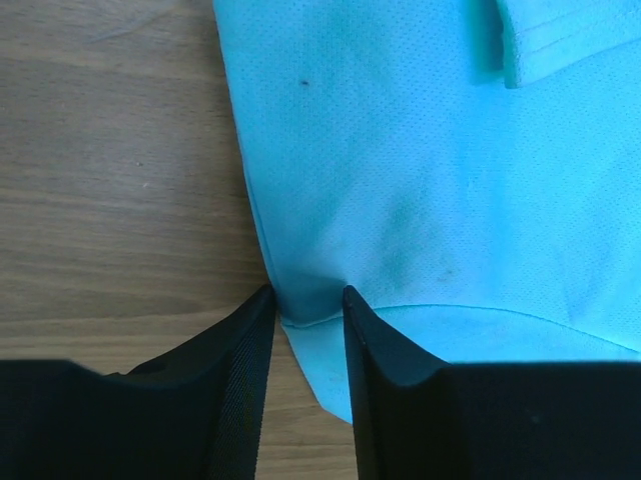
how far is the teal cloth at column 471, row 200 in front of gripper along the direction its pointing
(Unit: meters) Approximately 0.020 m.
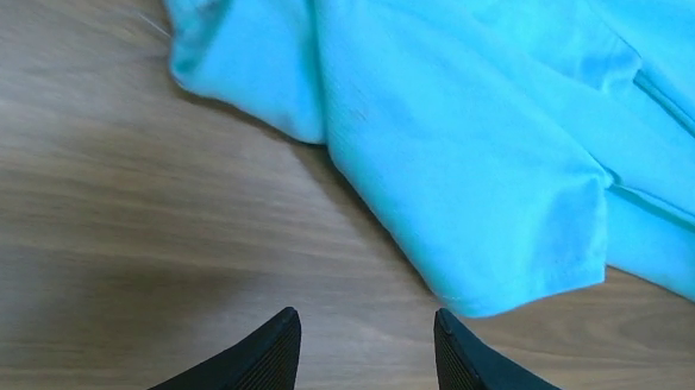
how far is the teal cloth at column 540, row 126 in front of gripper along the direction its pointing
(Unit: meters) Approximately 0.104 m.
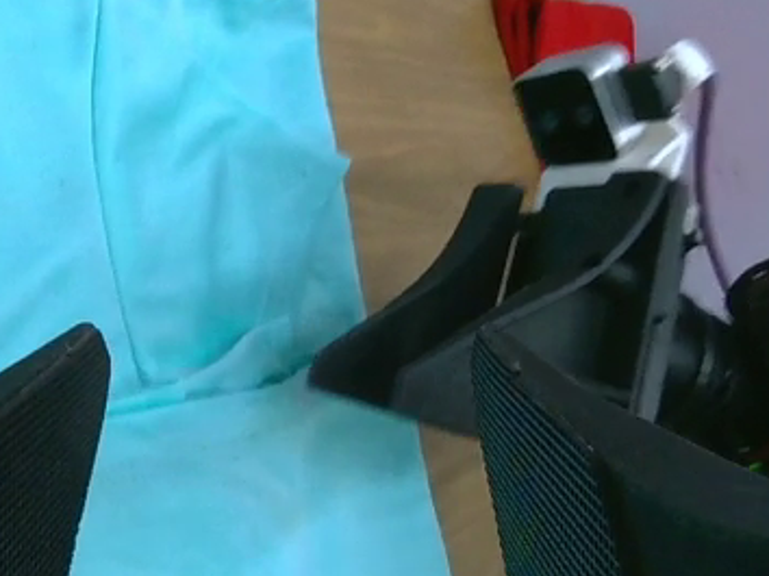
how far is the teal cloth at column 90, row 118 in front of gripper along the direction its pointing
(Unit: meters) Approximately 0.145 m.
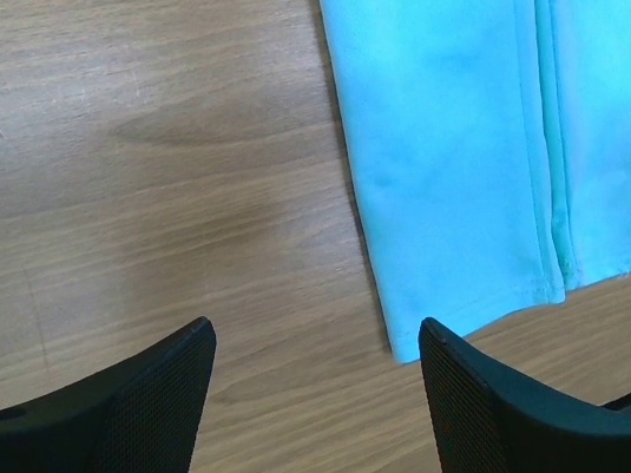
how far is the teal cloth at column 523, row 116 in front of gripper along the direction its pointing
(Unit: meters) Approximately 0.140 m.
